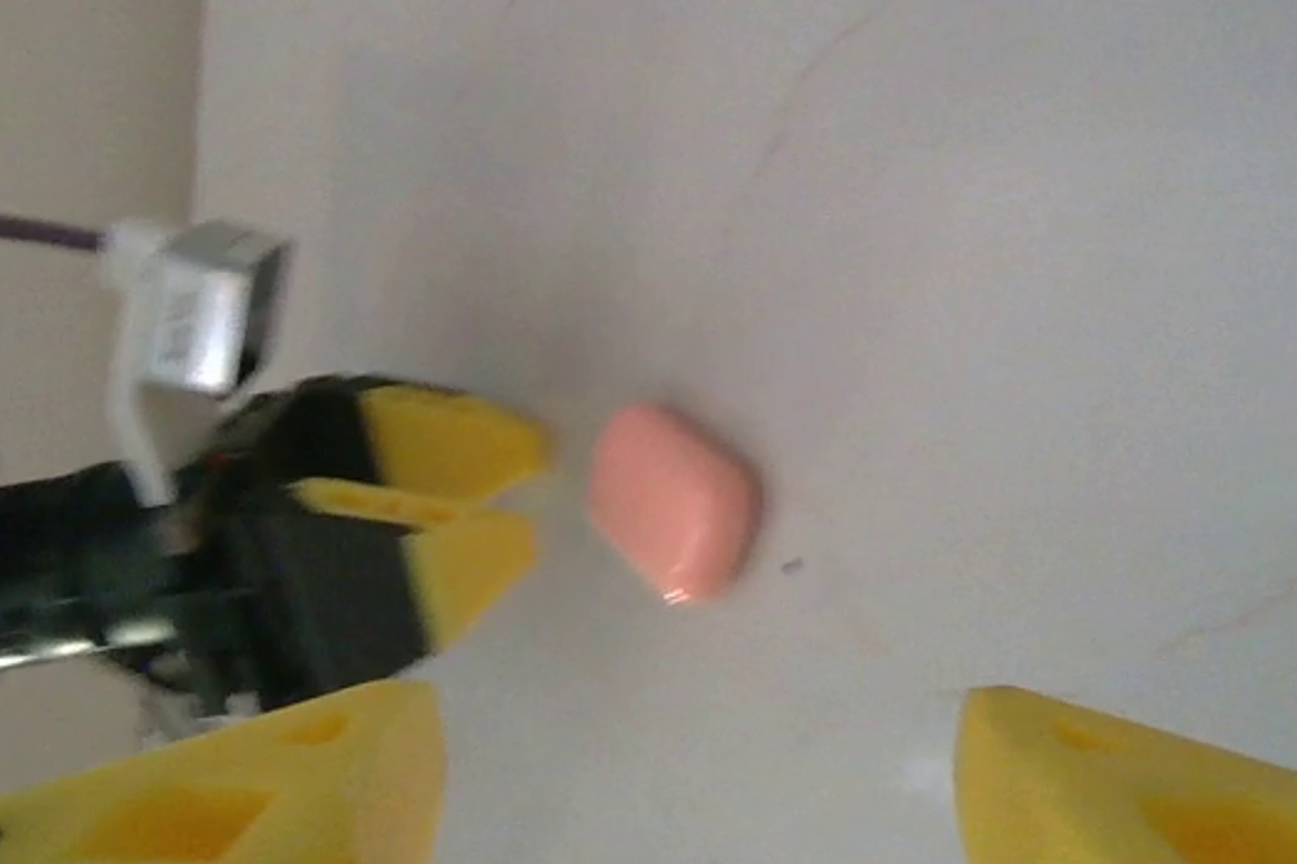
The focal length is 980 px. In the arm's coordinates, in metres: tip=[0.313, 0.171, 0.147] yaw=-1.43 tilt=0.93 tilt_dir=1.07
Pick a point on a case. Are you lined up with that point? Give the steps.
Case: at (674, 498)
Spot straight below the gripper: (1214, 574)
Offset right in the image ≈ -0.132 m
Offset up in the image ≈ 0.007 m
Image right, in the arm's axes = (cos(yaw), sin(yaw)) = (cos(-1.43), sin(-1.43)) = (0.140, -0.990)
Image up, in the arm's axes = (-sin(yaw), cos(yaw)) = (0.990, 0.140)
Move = offset right × image right + offset up × image up = -0.132 × (0.140, -0.990) + 0.007 × (0.990, 0.140) = (-0.012, 0.132) m
New position = tip + move = (0.313, 0.171) + (-0.012, 0.132) = (0.301, 0.303) m
Distance to move = √((-0.012)² + 0.132²) = 0.133 m
Lined up (within 0.02 m)? 0.133 ≥ 0.02, so no
